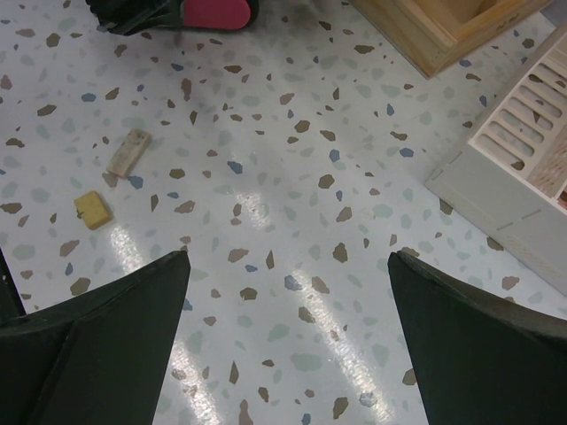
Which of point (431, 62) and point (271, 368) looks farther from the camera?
point (431, 62)

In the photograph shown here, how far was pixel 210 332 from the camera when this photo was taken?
31.5 cm

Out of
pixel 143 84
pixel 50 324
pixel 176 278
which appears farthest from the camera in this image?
pixel 143 84

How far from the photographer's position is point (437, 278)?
10.8cm

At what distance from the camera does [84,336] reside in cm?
7.5

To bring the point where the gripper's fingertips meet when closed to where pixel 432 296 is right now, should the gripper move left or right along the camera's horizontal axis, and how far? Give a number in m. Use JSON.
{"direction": "right", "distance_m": 0.044}

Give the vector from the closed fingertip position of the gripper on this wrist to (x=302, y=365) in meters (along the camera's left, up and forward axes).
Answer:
(-0.012, -0.114, 0.161)

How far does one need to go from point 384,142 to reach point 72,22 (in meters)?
0.40

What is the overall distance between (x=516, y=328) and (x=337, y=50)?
0.42 m

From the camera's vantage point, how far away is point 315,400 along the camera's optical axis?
0.990 feet

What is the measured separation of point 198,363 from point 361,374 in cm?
14.6

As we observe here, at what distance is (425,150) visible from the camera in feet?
1.27

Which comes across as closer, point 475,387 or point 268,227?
point 475,387

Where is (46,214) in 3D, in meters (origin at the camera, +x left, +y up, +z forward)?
(0.241, 0.003, 0.341)

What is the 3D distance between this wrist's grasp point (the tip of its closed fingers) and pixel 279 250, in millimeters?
194

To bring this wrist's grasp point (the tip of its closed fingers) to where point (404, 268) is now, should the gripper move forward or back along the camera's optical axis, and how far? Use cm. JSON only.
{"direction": "back", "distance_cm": 1.8}

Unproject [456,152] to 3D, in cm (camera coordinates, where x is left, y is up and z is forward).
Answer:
(-14.9, 5.8, 31.0)

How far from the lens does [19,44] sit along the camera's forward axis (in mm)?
403

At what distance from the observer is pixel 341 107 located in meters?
0.40

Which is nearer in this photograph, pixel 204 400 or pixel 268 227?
pixel 204 400

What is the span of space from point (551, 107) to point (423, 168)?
189 mm

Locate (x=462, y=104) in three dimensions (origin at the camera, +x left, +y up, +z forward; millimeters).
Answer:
(-204, 136, 412)

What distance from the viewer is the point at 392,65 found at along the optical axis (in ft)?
1.39

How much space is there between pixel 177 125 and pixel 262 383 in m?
0.28

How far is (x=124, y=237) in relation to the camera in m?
0.34

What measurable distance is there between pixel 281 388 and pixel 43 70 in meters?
0.43

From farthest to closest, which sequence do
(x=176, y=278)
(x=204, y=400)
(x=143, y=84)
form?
(x=143, y=84), (x=204, y=400), (x=176, y=278)
